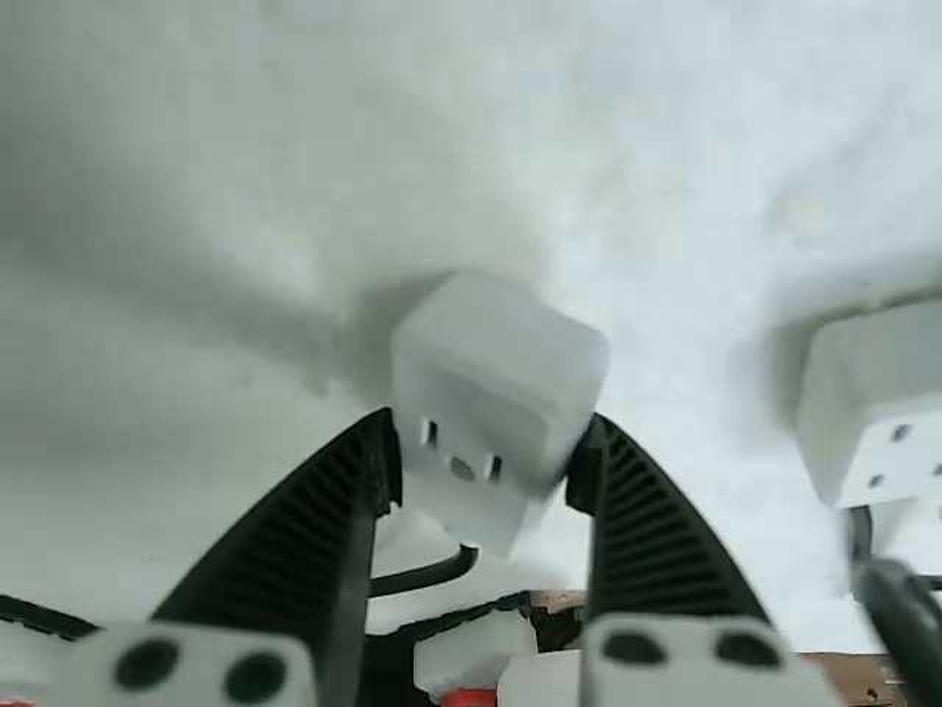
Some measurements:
Input: Estimate the white outlet socket at (x=498, y=386)'s real width, not how big it looks in the image. Roughly is fine. Answer in a sentence.
Output: The real width of the white outlet socket at (x=498, y=386) is roughly 0.04 meters.
